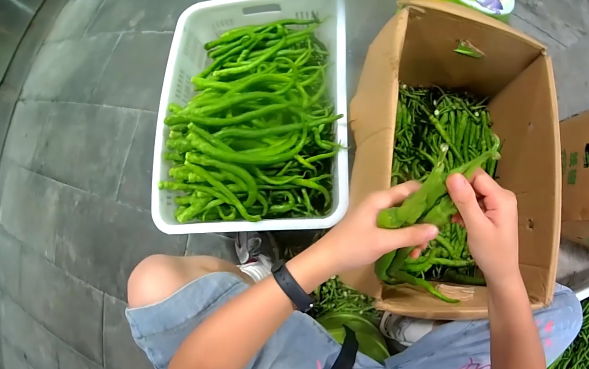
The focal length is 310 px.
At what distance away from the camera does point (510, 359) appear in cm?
24.8

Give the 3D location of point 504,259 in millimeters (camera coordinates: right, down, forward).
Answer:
(184, 61, 219)

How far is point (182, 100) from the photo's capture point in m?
0.666

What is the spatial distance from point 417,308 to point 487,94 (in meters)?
0.593

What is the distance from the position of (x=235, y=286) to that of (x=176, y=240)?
0.513 metres

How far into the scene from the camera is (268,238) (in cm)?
76.6

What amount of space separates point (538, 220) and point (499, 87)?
352mm

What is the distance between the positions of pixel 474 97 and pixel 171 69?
2.448 ft

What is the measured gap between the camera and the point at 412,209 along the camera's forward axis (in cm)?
24.9

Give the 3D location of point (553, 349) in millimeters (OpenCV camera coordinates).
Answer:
(436, 270, 326)

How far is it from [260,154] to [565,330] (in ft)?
2.060

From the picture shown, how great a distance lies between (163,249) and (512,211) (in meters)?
0.845

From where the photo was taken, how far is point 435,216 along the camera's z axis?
25.5cm

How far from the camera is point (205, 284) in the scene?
0.354m

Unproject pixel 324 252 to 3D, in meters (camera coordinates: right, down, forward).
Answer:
(0.027, 0.062, 0.278)

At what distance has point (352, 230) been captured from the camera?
10.76 inches

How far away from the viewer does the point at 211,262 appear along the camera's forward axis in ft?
1.363

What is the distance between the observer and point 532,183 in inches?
18.53
